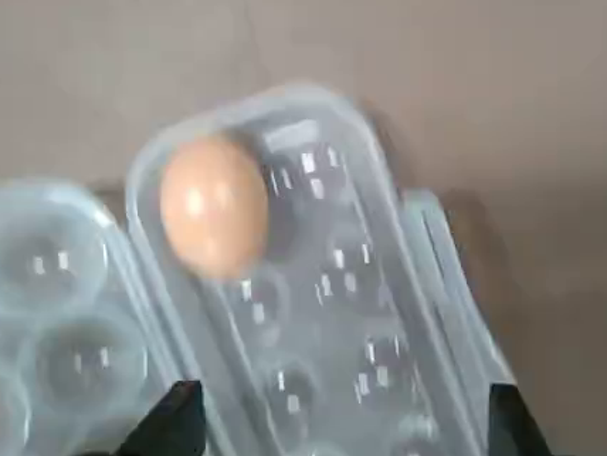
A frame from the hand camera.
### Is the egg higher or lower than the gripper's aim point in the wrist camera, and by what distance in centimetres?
A correction of 4.8 centimeters up.

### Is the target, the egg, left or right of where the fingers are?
I'm going with left.

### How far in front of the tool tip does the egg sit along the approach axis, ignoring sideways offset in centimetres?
It's 5.9 centimeters.

